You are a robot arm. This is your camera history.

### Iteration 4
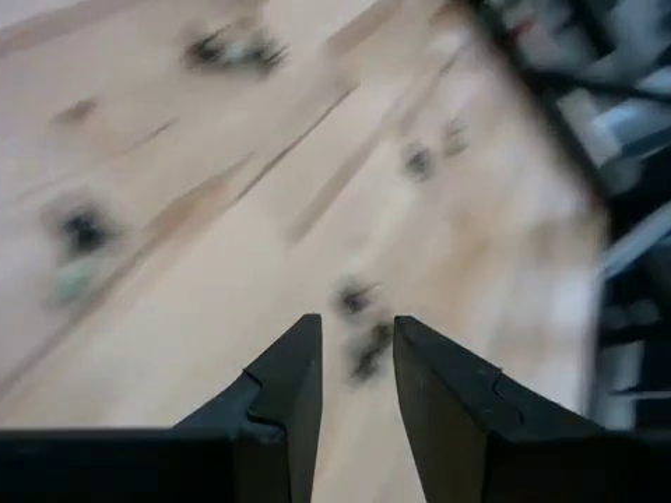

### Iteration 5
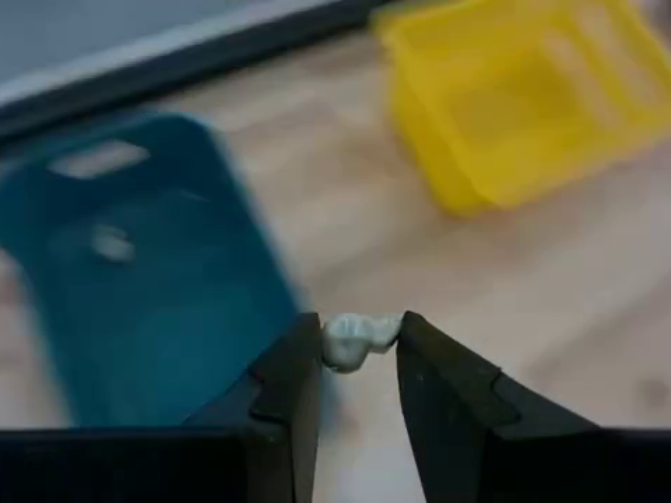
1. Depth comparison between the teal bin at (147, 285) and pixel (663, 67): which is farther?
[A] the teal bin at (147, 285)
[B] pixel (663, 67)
B
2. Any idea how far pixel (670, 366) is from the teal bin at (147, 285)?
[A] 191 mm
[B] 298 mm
B
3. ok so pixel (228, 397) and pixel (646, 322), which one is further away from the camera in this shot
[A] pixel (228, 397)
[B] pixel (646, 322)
B
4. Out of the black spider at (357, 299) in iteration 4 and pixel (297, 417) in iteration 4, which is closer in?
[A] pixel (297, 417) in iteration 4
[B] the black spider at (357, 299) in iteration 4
A
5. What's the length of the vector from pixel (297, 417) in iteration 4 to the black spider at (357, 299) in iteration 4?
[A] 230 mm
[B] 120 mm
A
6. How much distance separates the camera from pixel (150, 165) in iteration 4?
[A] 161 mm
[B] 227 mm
B
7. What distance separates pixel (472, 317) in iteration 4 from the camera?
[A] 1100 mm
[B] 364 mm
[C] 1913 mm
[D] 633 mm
B
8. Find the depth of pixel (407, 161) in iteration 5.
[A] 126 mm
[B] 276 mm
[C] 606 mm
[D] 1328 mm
B
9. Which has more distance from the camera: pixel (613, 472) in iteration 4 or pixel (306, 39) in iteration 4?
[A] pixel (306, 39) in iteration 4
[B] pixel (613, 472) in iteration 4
A
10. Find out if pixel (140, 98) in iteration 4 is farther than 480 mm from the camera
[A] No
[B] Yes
A
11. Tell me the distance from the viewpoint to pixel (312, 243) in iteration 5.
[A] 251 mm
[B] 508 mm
A
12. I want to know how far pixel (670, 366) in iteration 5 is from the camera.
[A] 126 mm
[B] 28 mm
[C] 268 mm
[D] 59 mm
C
